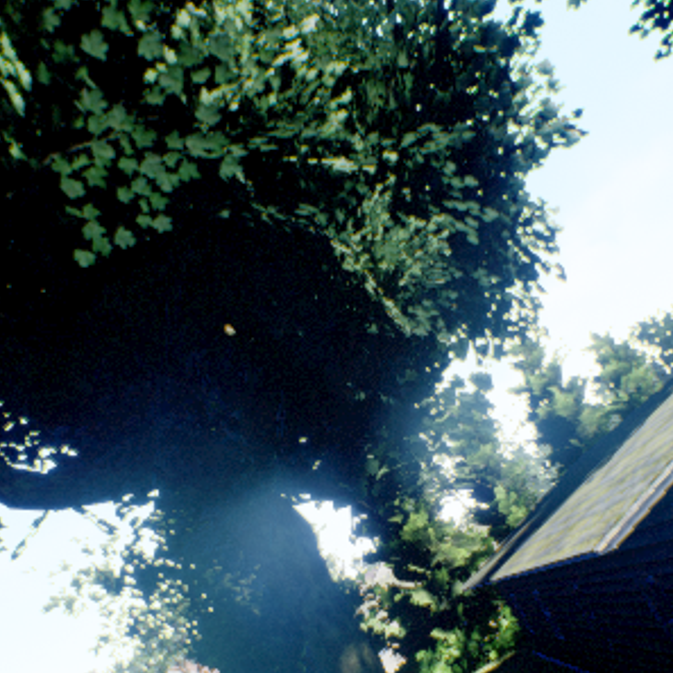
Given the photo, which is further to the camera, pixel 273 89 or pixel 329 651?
pixel 329 651

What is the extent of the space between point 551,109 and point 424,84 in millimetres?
2932

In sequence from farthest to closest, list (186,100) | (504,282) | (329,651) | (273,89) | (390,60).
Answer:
(504,282)
(390,60)
(329,651)
(273,89)
(186,100)

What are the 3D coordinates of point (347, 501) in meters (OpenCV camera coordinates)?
(0.41, 5.69, 24.01)

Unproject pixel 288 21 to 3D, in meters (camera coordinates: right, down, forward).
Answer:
(-0.69, -4.72, 12.65)

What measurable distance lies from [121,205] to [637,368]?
34.5 metres

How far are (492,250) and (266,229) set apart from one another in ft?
27.7

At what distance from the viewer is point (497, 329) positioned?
20.2 meters

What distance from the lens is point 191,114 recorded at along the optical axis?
11.4m

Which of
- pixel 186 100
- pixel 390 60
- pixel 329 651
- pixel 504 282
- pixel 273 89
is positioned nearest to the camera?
pixel 186 100

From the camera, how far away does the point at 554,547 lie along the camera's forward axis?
11.0 metres

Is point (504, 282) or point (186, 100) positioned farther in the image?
point (504, 282)

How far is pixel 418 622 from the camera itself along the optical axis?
106ft

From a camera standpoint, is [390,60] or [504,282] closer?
[390,60]

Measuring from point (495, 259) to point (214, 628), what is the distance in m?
28.7

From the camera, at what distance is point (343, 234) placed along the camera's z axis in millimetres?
11476

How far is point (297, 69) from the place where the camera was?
1149 cm

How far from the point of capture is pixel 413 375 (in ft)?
75.9

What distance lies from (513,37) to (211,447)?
36.1 ft

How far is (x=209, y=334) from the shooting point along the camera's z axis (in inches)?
681

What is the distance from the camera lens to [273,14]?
12884 mm

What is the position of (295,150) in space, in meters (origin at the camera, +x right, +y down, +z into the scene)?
(-0.55, -2.53, 11.24)

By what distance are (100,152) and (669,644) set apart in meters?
10.7
